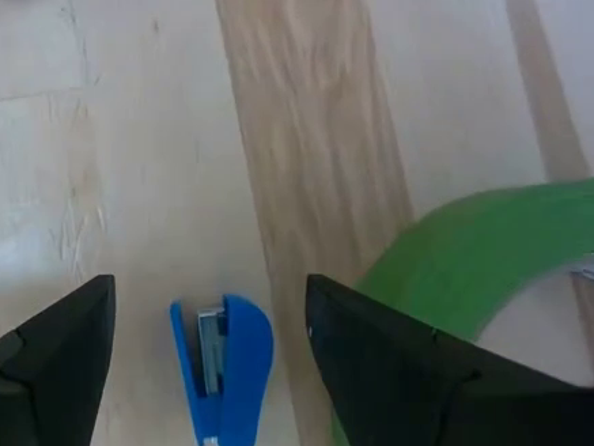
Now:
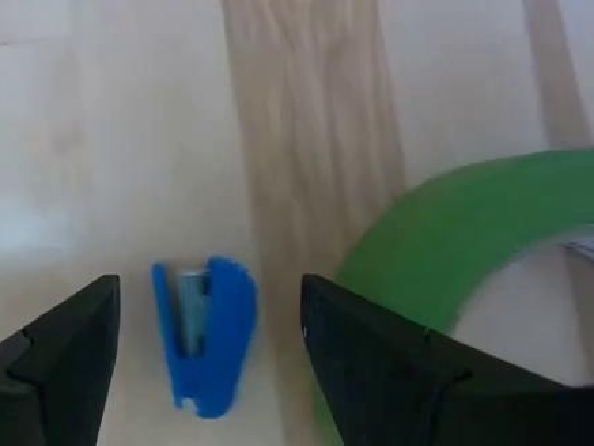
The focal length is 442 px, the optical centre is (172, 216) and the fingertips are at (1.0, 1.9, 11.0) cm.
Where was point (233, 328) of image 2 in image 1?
[252, 367]
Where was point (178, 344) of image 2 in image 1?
[198, 384]
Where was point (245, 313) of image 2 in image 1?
[262, 352]
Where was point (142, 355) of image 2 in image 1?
[164, 398]
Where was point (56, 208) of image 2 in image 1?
[74, 250]
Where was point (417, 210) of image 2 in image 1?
[425, 239]
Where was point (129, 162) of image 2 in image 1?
[144, 203]
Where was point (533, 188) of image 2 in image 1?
[537, 222]
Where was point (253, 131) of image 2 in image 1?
[260, 168]
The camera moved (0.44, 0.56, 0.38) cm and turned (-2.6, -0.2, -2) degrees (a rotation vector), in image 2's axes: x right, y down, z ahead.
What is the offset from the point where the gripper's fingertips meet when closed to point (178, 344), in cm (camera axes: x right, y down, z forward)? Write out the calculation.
Match in image 1: (198, 384)
Lens distortion: small
Without the rotation = (198, 384) rotated by (2.6, 0.2, 2) degrees = (194, 362)
Parallax in y = 362 - 344 = 18 px
Pixels from centre = 362 - 216 = 146 px
Depth = (focal length · move down - pixels from centre · move ahead) / parallax = (442 · 0.56 - 146 · 0.38) / 18 = (247.52 - 55.48) / 18 = 192.04 / 18 = 10.7 cm
Right of the camera = (x - centre x) · depth / focal length = (178 - 172) · 10.7 / 442 = 0.1 cm
Down from the camera = (y - centre y) · depth / focal length = (344 - 216) · 10.7 / 442 = 3.1 cm
From the fingertips = (right, down, depth) - fingertips = (0.1, 3.1, 10.7) - (1.0, 1.9, 11.0) = (-0.9, 1.2, -0.3) cm
Between the fingers? maybe
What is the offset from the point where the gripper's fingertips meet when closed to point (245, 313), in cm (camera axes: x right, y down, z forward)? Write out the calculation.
Match in image 1: (262, 352)
Lens distortion: small
Without the rotation = (262, 352) rotated by (2.6, 0.2, 2) degrees = (258, 333)
Parallax in y = 333 - 313 = 20 px
Pixels from centre = 333 - 216 = 117 px
Depth = (focal length · move down - pixels from centre · move ahead) / parallax = (442 · 0.56 - 117 · 0.38) / 20 = (247.52 - 44.46) / 20 = 203.06 / 20 = 10.2 cm
Right of the camera = (x - centre x) · depth / focal length = (245 - 172) · 10.2 / 442 = 1.7 cm
Down from the camera = (y - centre y) · depth / focal length = (313 - 216) · 10.2 / 442 = 2.2 cm
From the fingertips = (right, down, depth) - fingertips = (1.7, 2.2, 10.2) - (1.0, 1.9, 11.0) = (0.7, 0.3, -0.8) cm
Between the fingers? yes
